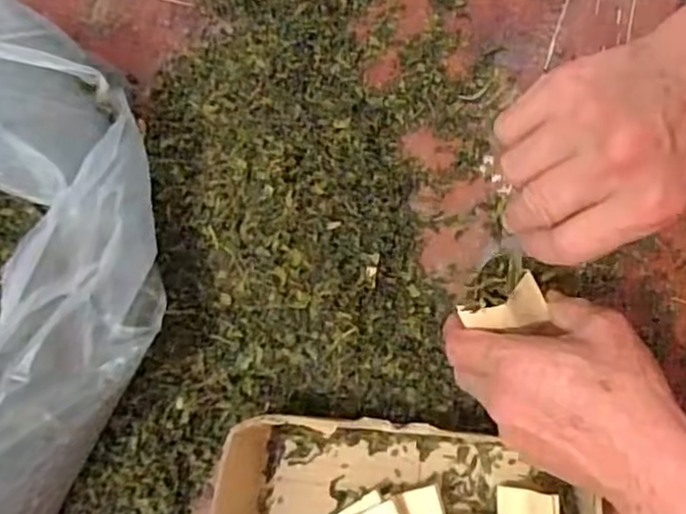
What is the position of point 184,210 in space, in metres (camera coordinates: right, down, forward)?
(-0.106, -0.035, 0.491)

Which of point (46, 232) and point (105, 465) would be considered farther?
point (105, 465)

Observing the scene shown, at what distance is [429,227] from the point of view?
1.673 ft

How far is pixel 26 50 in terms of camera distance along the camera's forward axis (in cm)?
46.4

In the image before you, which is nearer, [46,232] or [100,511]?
[46,232]

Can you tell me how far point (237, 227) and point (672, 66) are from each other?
0.961 feet

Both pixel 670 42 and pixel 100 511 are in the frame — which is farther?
pixel 100 511

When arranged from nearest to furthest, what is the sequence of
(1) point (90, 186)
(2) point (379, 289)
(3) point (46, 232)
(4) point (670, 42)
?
(4) point (670, 42) < (3) point (46, 232) < (1) point (90, 186) < (2) point (379, 289)

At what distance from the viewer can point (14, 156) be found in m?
0.423

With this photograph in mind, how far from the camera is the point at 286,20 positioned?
542mm

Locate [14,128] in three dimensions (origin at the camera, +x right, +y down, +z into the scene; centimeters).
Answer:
(-19.1, -8.0, 43.2)

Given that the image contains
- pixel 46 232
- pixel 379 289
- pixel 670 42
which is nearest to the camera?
pixel 670 42

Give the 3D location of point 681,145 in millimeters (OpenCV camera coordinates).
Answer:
(140, -46, 255)

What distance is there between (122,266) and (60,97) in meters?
0.138

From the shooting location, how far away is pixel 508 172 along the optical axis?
0.989 ft

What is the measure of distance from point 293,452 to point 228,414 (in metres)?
0.054

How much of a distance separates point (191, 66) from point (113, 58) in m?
0.075

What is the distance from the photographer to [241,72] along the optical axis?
20.91 inches

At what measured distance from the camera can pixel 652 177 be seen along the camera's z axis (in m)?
0.252

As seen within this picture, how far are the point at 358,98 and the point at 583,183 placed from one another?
11.57 inches

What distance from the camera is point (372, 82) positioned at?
21.26 inches

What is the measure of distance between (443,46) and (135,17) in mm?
266

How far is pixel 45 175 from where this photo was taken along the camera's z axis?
1.385 ft
